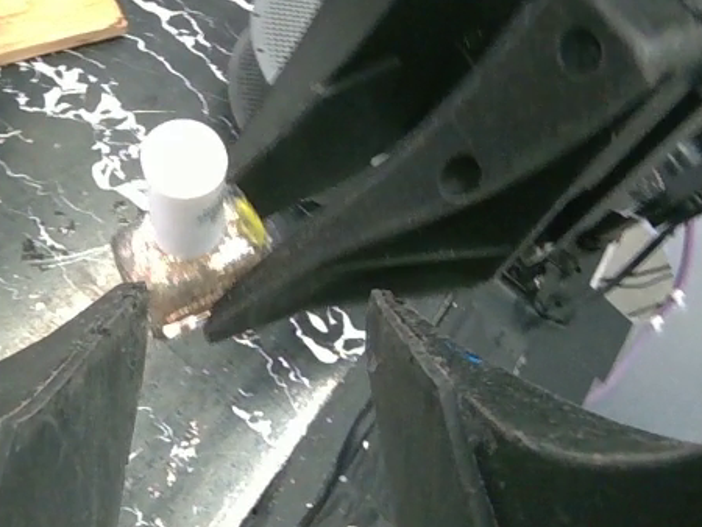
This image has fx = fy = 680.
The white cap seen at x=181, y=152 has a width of 1.4 centimetres.
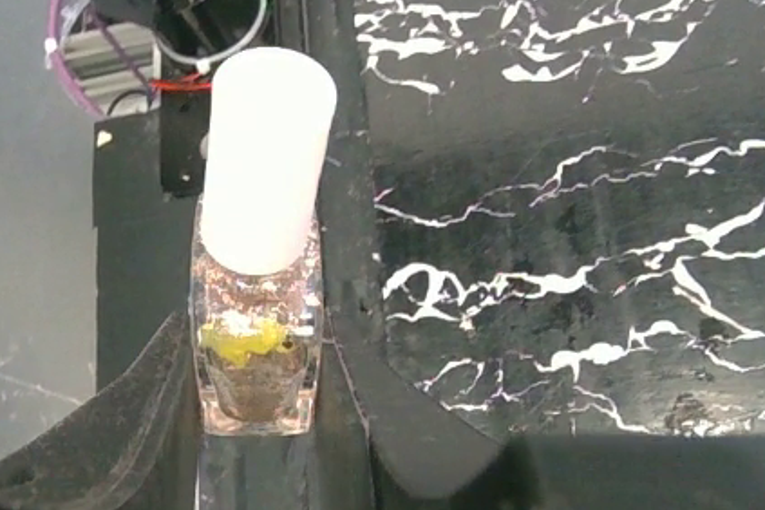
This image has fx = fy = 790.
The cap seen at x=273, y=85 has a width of 1.5 centimetres.
